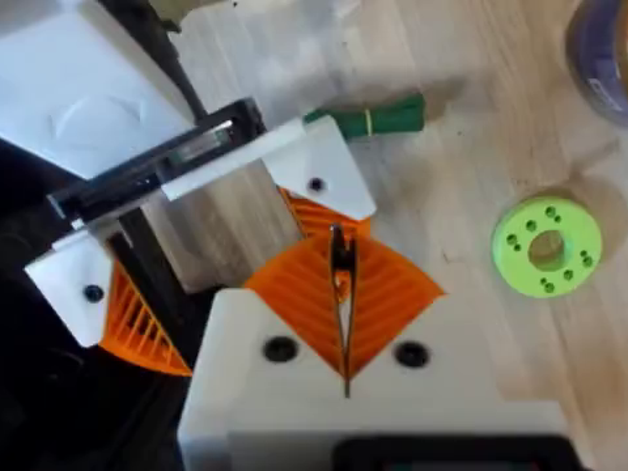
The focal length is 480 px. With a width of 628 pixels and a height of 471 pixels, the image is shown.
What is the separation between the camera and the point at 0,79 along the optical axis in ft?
0.499

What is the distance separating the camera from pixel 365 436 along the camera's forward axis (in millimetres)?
107

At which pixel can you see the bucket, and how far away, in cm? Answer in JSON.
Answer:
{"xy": [602, 79], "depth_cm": 31.8}

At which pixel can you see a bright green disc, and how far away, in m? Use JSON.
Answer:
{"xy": [546, 245], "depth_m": 0.413}

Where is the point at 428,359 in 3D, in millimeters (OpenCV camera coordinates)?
(32, 35, 135)

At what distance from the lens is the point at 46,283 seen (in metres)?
0.253

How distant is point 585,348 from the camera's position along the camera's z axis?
44.3 cm

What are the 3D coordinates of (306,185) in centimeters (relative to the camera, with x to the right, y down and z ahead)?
(-0.4, -2.6, 24.4)

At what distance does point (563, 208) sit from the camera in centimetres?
38.6

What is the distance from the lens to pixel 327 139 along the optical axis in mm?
235

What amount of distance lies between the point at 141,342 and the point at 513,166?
0.315 m

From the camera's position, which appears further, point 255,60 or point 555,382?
point 555,382

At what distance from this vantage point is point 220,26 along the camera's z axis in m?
0.380

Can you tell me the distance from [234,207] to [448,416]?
336mm

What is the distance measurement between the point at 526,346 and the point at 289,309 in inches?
14.20

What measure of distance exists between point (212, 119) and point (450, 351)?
0.149 m

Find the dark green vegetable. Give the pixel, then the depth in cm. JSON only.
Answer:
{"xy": [382, 118], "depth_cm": 37.0}

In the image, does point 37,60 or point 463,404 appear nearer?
point 463,404

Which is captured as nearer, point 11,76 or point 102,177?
point 11,76

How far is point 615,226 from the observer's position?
1.333 ft
